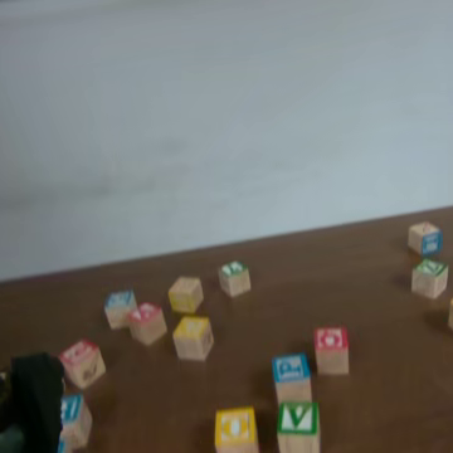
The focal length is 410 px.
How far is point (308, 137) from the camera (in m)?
0.616
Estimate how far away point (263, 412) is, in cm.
35.6
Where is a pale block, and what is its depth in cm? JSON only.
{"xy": [81, 357], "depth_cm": 40.4}
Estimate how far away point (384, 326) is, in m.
0.438
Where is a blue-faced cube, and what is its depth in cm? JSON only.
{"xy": [291, 366], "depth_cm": 36.2}
